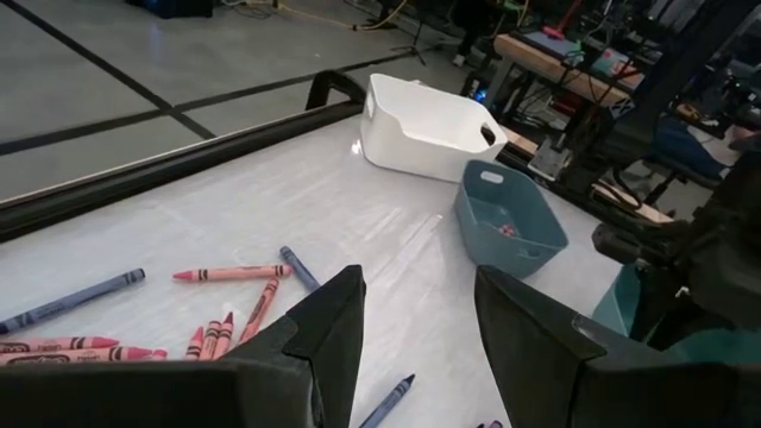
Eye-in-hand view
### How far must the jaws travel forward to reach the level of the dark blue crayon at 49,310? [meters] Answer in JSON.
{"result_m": 0.11}

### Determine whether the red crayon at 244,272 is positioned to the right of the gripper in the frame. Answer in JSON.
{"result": false}

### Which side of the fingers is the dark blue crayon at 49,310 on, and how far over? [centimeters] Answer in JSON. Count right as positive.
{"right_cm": -22}

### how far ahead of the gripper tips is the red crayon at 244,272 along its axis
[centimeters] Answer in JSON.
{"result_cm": 18}

